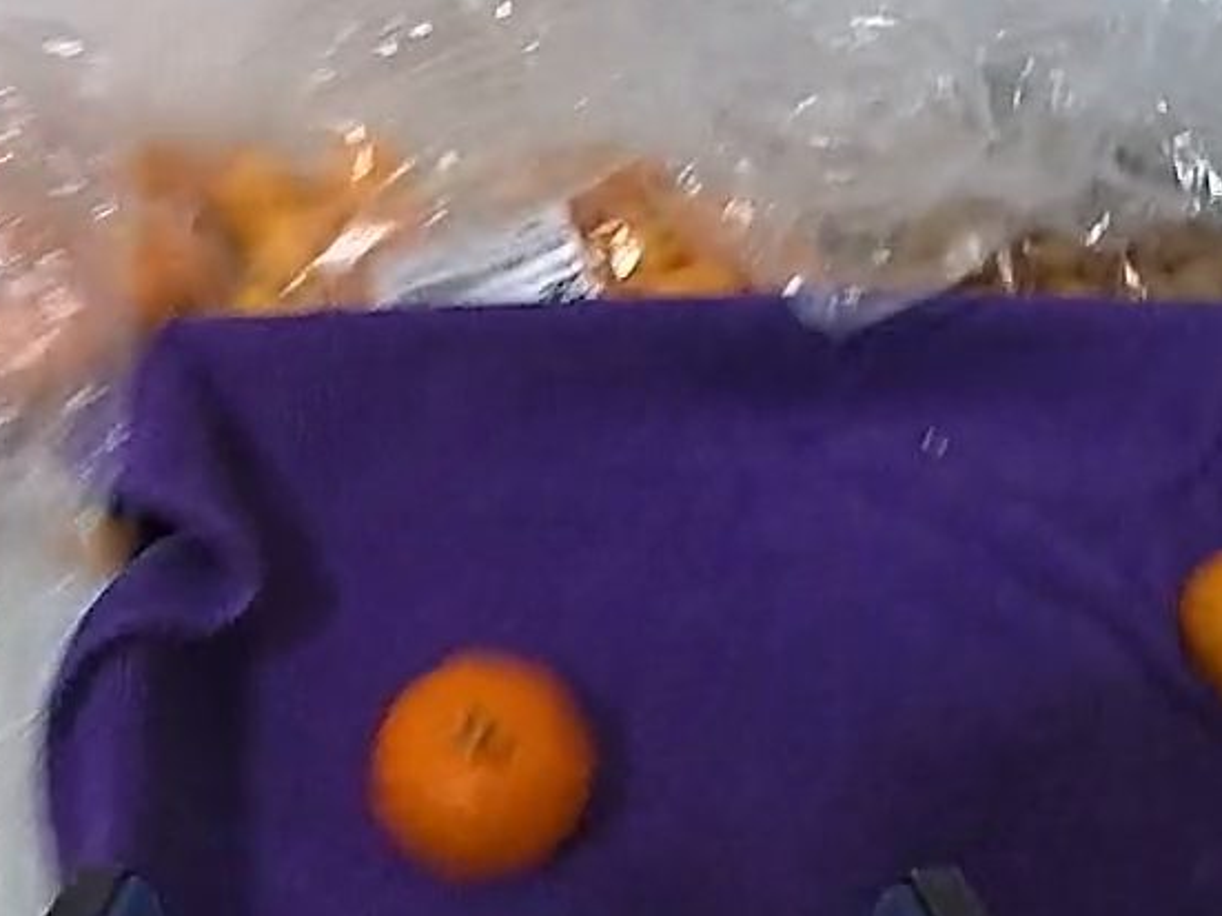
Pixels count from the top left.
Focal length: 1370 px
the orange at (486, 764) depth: 25 centimetres.
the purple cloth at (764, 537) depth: 34 centimetres.
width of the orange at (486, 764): 4 centimetres.
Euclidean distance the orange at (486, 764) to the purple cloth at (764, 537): 12 centimetres.
